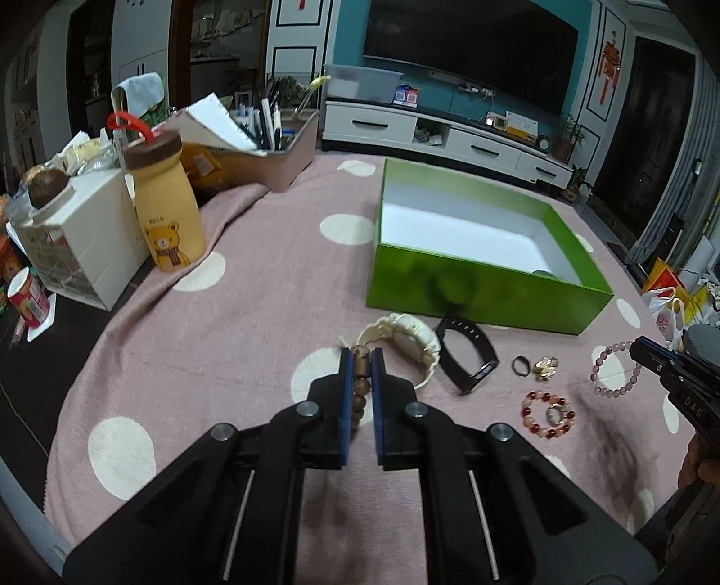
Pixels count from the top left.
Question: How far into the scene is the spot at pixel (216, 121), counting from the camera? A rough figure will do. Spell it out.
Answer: thirteen inches

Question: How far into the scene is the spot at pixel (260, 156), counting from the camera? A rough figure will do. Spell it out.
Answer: thirteen inches

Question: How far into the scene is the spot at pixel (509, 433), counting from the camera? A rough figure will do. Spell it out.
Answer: two inches

